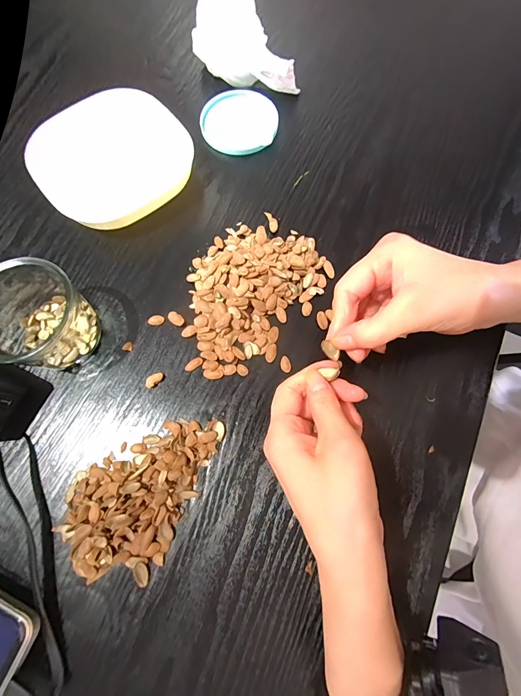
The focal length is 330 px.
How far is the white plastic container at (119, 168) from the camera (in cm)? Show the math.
Opposite edges: (47, 200), (177, 118)
True size ≈ 15.1 cm
Size in the image = sqrt((177 - 47)^2 + (200 - 118)^2) = 154 px
Distance from the camera = focal length * true size / size in the image = 330 * 15.1 / 154 = 32.4 cm
